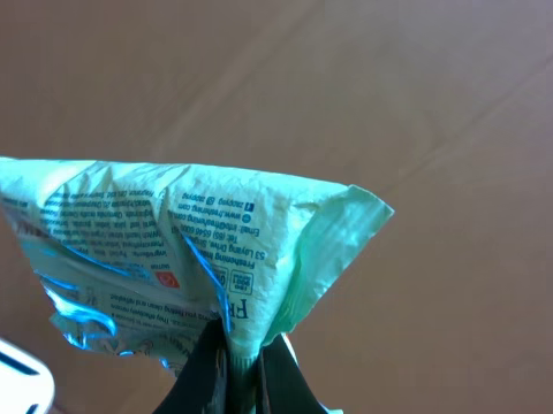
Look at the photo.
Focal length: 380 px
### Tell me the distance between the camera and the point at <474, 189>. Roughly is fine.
278mm

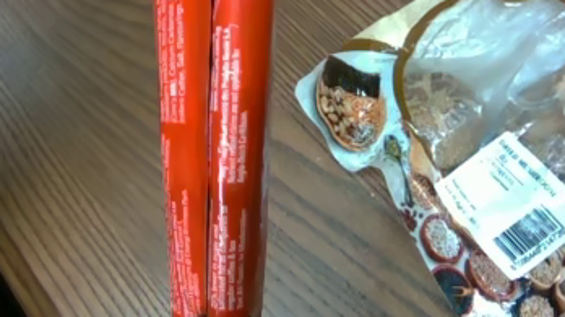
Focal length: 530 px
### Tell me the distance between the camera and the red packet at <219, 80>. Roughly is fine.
78mm

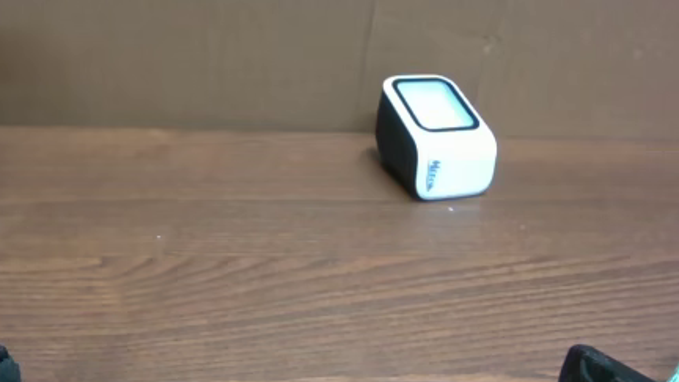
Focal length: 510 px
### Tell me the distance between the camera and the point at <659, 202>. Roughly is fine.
566mm

